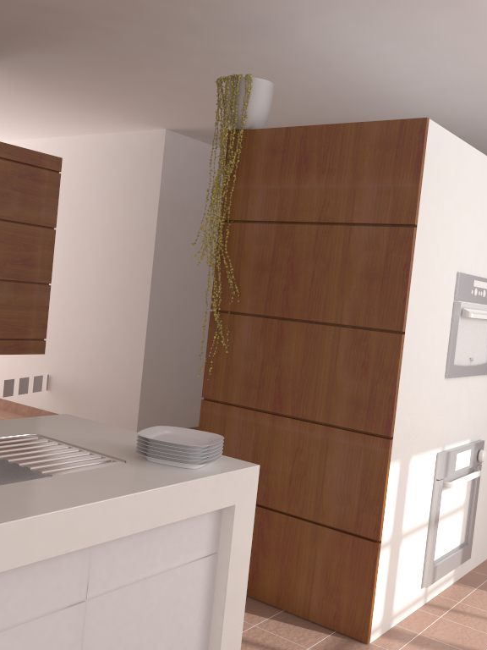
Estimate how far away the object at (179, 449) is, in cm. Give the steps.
Edge pixels: (136, 449), (222, 451)
Real size ~ 24.3 cm
Apparent size = sqrt((222 - 136)**2 + (451 - 449)**2) = 86 px
Focal length ~ 750 px
Depth = focal length * real size / apparent size = 750 * 24.3 / 86 = 211.9 cm
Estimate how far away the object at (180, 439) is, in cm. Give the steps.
Edge pixels: (137, 436), (223, 439)
Real size ~ 24.6 cm
Apparent size = sqrt((223 - 137)**2 + (439 - 436)**2) = 86 px
Depth = focal length * real size / apparent size = 750 * 24.6 / 86 = 214.5 cm
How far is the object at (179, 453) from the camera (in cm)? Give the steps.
Edge pixels: (137, 452), (222, 453)
Real size ~ 24.1 cm
Apparent size = sqrt((222 - 137)**2 + (453 - 452)**2) = 85 px
Depth = focal length * real size / apparent size = 750 * 24.1 / 85 = 212.6 cm
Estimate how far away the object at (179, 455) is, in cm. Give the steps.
Edge pixels: (137, 451), (222, 453)
Real size ~ 24.2 cm
Apparent size = sqrt((222 - 137)**2 + (453 - 451)**2) = 85 px
Depth = focal length * real size / apparent size = 750 * 24.2 / 85 = 213.5 cm
